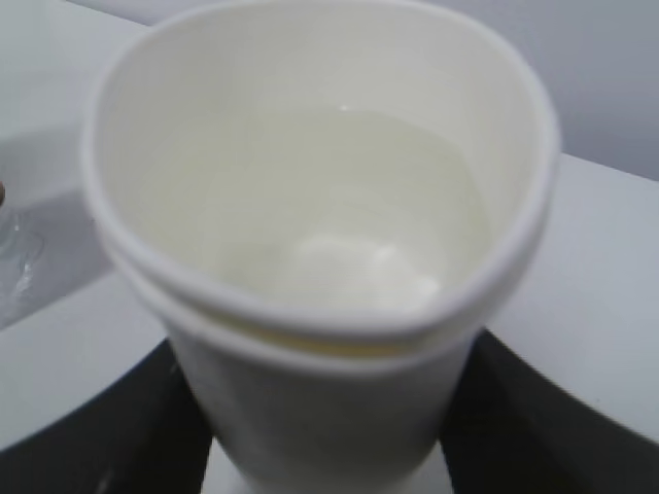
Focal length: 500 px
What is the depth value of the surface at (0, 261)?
Around 8.1 in
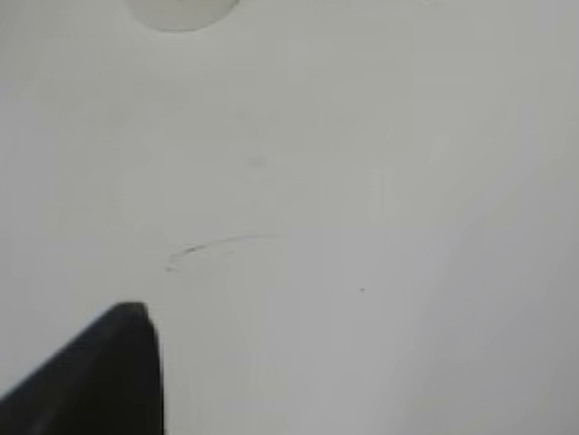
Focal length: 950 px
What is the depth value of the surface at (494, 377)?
Around 13.2 in
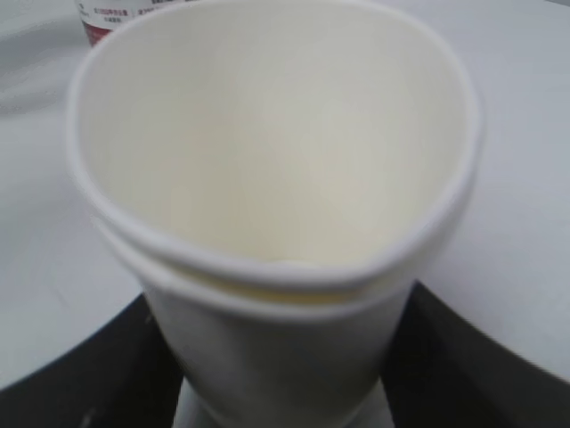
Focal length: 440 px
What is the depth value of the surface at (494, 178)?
Around 7.0 in
